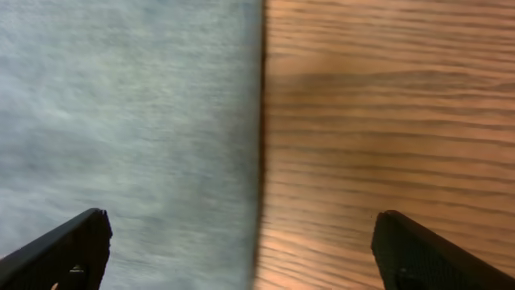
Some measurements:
Aiming the tool tip at the pale denim without moving forward requires 9.3 cm left and 2.1 cm up.
The forward offset of the pale denim from the gripper's fingertips along the tool axis is 12.7 cm.
